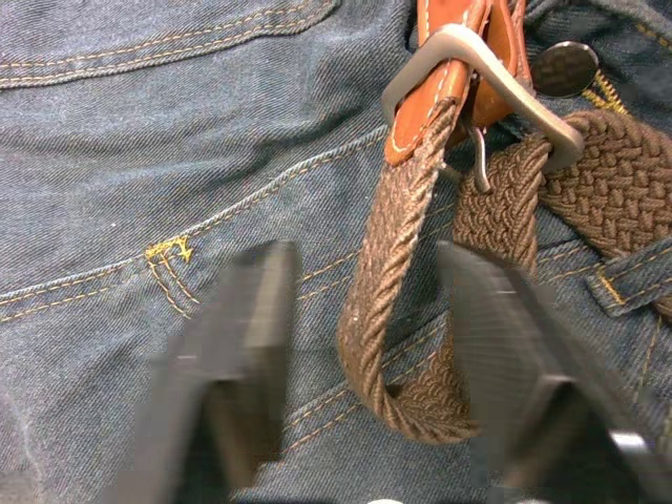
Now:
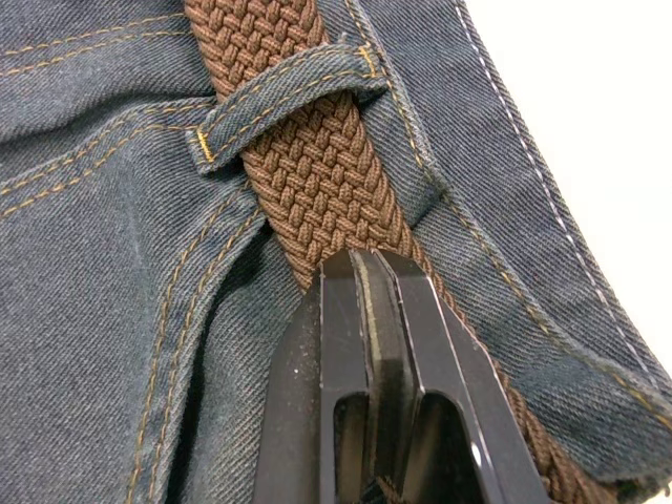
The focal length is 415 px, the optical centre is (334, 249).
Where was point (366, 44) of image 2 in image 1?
out of view
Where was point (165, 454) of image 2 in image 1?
out of view
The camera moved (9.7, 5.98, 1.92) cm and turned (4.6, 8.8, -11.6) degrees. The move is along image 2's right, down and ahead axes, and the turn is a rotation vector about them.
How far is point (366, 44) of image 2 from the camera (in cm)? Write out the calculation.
Match in image 1: out of view, so can't triangulate
Depth ~ 9.8 cm
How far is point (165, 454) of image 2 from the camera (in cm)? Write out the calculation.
Match in image 1: out of view, so can't triangulate
Depth ~ 8.1 cm
